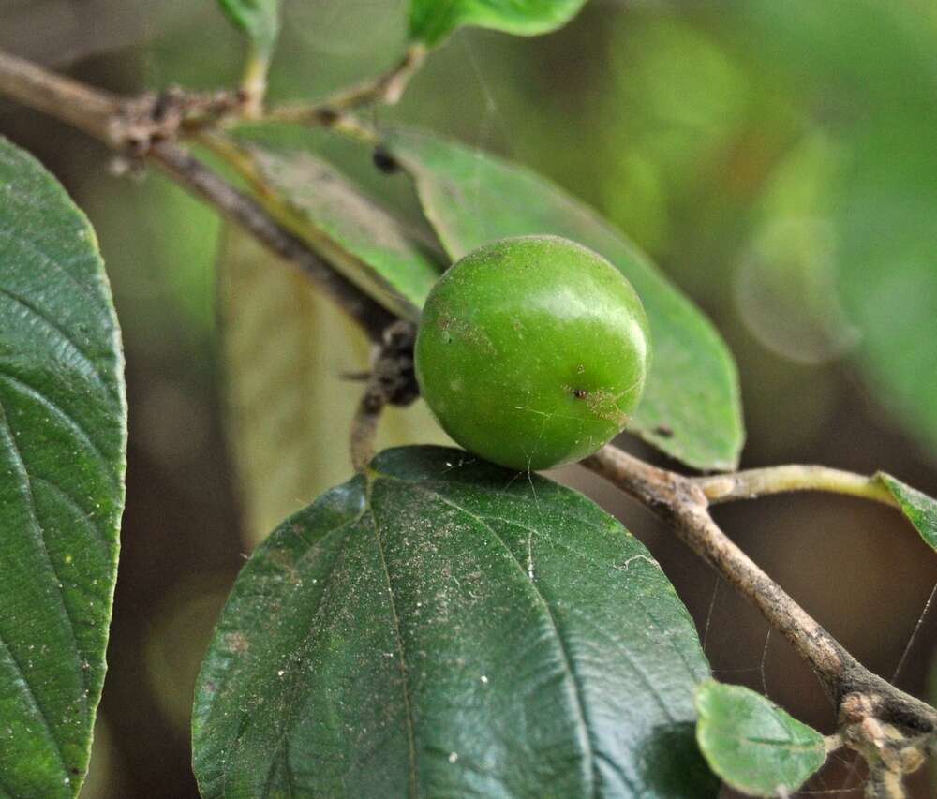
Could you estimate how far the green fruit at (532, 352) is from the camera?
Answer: ~115 mm.
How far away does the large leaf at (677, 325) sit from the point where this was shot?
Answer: ~158 mm.
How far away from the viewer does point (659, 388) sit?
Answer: ~148 mm.
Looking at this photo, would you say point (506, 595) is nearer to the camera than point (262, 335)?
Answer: Yep.
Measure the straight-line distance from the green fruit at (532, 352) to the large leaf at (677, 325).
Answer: ~46 mm.
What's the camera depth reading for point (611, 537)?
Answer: ~115 mm.
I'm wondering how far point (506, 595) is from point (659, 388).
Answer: ~44 mm.
